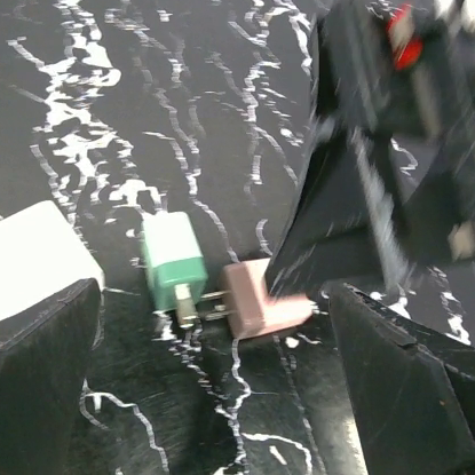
Question: Where does the pink rectangular plastic plug located at <258, 314> sit laterally compared with the fingertips, in cm?
Answer: Right 2 cm

Question: how far do the fingers have to go forward to get to the teal rounded plastic plug located at <171, 251>
Report lengths in cm.
Answer: About 7 cm

Question: Hey, is the hand aimed at the teal rounded plastic plug located at <171, 251> to within about 5 cm? Reply YES or NO.
Answer: NO

Question: What is the distance between the camera and the pink rectangular plastic plug located at <258, 314>, in cm?
Answer: About 25 cm

